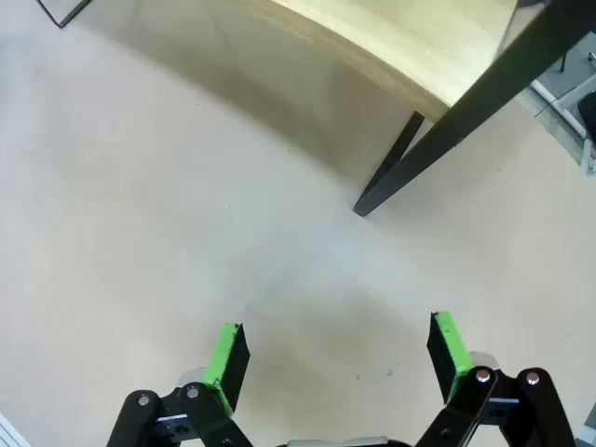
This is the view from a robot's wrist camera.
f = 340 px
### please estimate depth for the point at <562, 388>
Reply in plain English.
The distance from the camera to the point at <562, 388> is 23.9 centimetres.

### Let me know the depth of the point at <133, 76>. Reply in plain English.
From the lens, the point at <133, 76> is about 28.3 centimetres away.

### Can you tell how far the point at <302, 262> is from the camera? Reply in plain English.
The range from the camera to the point at <302, 262> is 25.9 centimetres.

